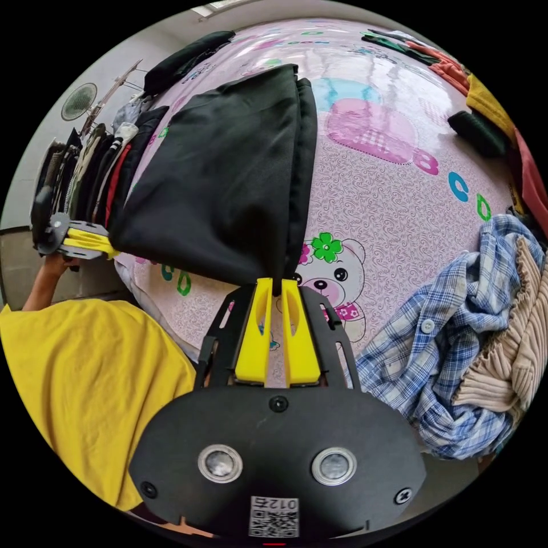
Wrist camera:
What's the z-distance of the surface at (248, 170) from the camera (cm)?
16.3
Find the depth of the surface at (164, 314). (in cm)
23.3
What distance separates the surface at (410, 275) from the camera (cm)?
12.8
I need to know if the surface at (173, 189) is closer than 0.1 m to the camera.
no
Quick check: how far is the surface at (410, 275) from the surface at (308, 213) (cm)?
12.6
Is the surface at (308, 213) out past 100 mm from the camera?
yes
